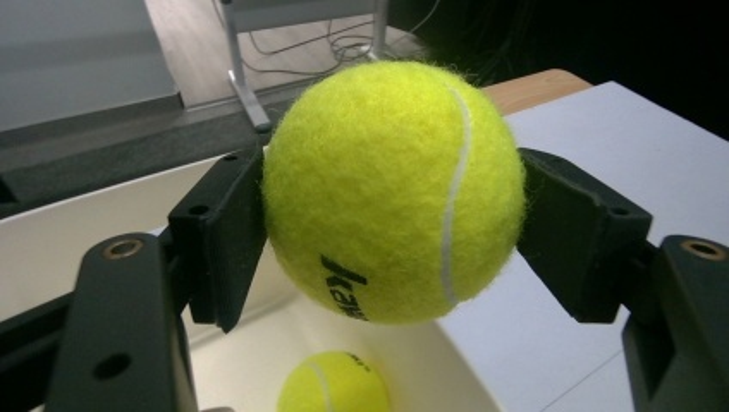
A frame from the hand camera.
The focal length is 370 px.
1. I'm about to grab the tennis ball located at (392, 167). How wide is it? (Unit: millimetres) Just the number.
66
